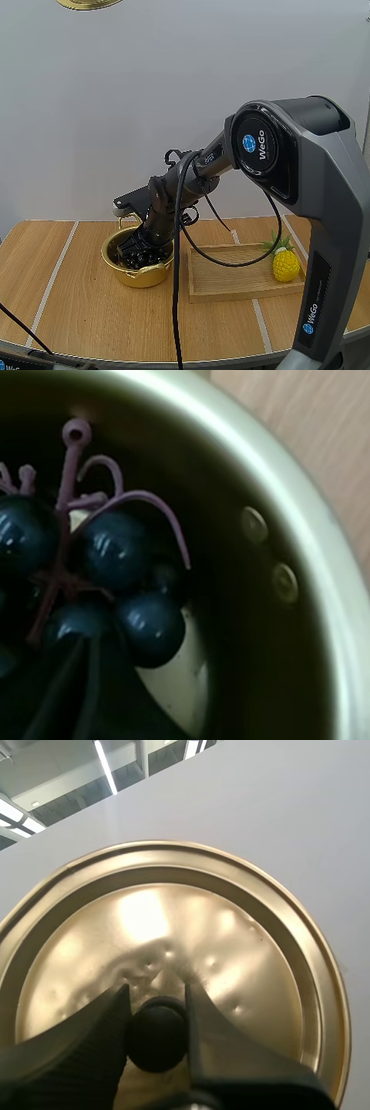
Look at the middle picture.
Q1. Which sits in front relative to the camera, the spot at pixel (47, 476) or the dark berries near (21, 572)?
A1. The dark berries near (21, 572).

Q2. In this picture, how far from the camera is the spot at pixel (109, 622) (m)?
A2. 0.127 m.

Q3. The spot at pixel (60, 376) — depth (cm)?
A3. 11.5 cm.

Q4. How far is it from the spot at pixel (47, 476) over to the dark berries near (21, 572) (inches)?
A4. 1.5 in.

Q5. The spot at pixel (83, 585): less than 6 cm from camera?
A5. No.

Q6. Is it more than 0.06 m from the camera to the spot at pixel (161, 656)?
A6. Yes.

